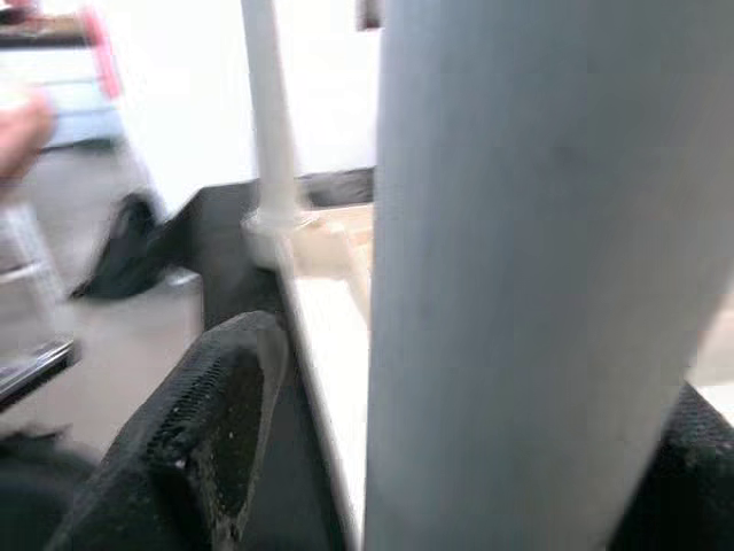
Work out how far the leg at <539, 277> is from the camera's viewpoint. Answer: 2.0 in
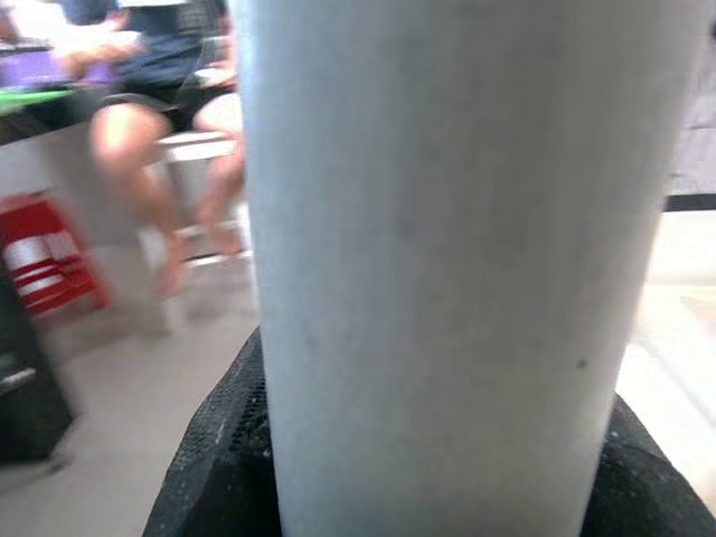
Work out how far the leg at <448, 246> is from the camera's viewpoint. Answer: 1.9 in
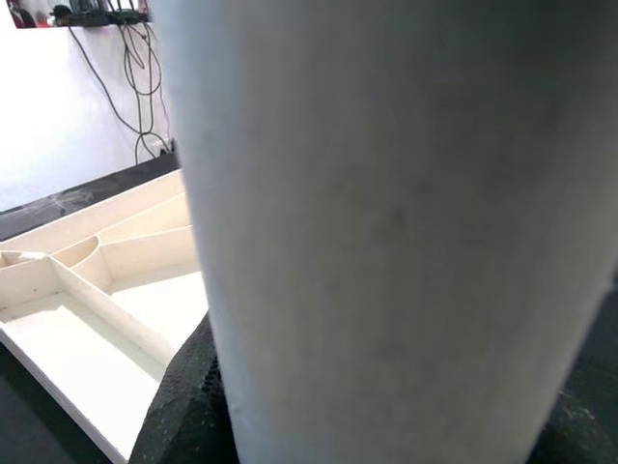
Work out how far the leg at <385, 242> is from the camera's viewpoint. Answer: 1.9 in
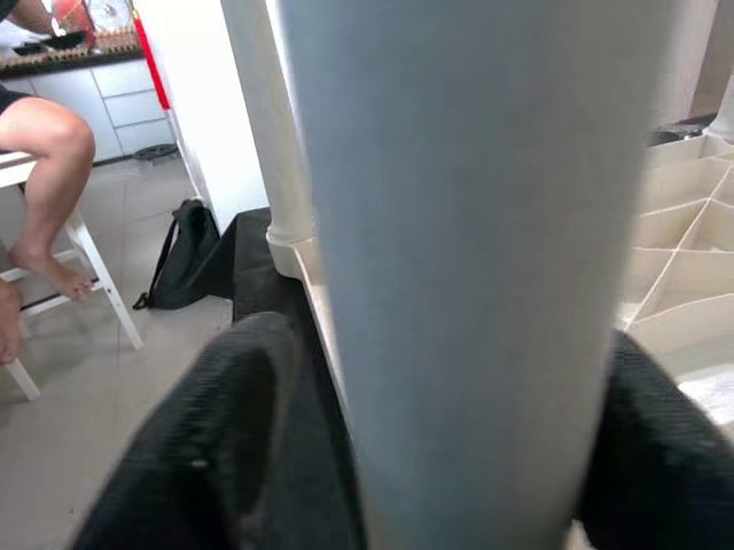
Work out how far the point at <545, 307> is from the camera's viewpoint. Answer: 2.2 in
